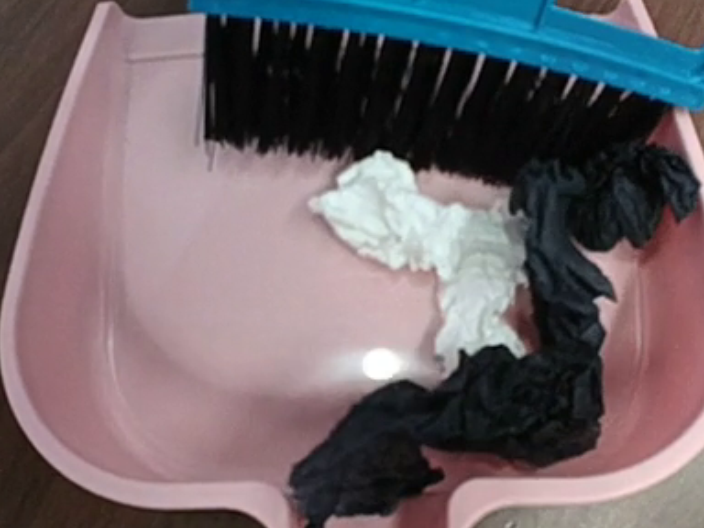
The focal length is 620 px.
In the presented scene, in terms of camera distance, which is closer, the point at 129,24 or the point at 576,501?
the point at 576,501

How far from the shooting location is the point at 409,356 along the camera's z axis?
12.7cm

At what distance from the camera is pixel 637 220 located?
4.66 inches

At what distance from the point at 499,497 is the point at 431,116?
77 millimetres

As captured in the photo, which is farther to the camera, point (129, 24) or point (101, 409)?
point (129, 24)

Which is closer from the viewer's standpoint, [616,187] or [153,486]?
[153,486]

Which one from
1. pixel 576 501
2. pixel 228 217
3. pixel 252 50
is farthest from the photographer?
pixel 228 217

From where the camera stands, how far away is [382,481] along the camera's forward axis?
9.0 centimetres

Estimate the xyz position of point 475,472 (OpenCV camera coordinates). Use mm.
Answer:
(23, 38, 108)

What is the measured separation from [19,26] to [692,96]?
0.185m

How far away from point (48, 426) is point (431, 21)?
97 mm

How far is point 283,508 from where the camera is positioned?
0.081 metres

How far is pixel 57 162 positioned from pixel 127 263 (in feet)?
0.095

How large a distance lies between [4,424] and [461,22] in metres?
0.143

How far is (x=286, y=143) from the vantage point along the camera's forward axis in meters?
0.134

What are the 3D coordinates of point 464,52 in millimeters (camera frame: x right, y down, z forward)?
(21, -40, 111)

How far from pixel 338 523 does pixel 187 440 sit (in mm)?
52

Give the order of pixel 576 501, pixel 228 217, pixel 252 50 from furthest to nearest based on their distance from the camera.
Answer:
pixel 228 217 > pixel 252 50 > pixel 576 501

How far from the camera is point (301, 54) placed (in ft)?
0.378

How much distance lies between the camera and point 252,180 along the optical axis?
140 mm

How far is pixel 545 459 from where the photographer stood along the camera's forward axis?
4.17 inches

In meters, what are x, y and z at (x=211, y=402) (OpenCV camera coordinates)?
(-0.030, 0.029, 0.126)

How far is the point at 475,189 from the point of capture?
137 mm
